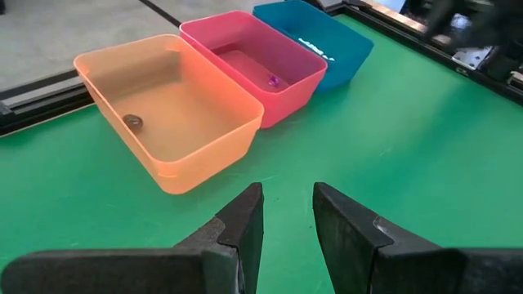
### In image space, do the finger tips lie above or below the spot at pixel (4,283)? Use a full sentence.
In the photo, the finger tips are above the spot at pixel (4,283).

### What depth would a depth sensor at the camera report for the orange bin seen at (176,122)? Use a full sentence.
In camera coordinates, the orange bin seen at (176,122) has a depth of 340 millimetres.

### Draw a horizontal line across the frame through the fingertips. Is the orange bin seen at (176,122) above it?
Yes.

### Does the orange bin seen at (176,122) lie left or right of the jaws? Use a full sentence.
Horizontally, the orange bin seen at (176,122) is offset from the gripper to the left.

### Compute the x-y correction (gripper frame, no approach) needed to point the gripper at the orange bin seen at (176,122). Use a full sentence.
In the end effector's frame, pointing the fingers straight at the orange bin seen at (176,122) calls for a shift of 122 millimetres left and 29 millimetres down.

